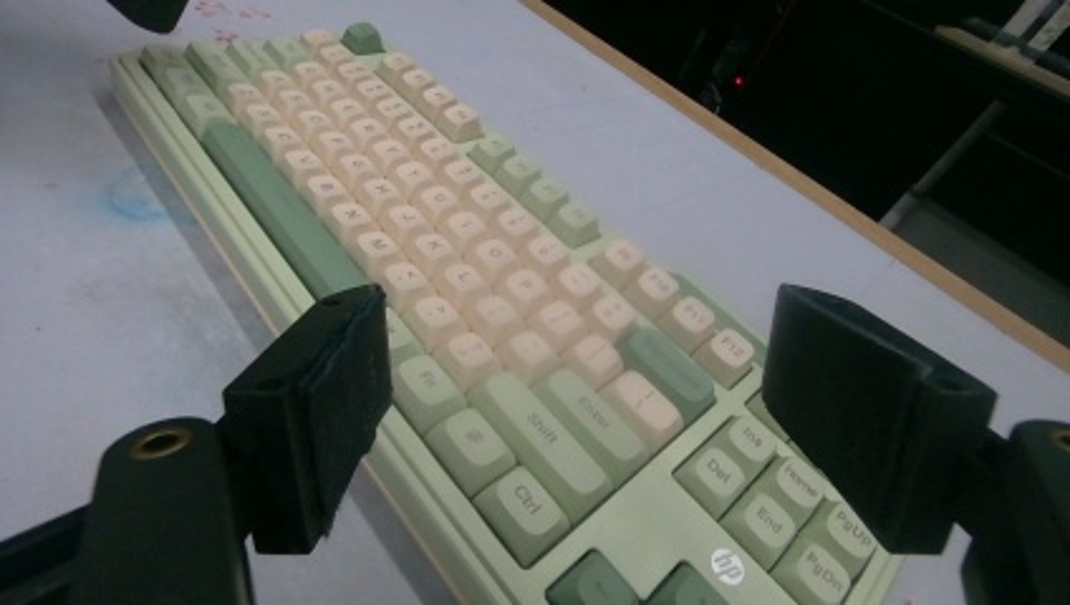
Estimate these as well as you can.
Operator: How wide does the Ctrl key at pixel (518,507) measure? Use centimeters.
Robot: 1.7
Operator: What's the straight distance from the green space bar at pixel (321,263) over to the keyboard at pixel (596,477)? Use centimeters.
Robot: 11.6
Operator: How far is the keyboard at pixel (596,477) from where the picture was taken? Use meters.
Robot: 0.158
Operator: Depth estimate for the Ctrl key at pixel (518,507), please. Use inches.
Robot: 5.8
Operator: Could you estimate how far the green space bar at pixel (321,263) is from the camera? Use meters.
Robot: 0.189
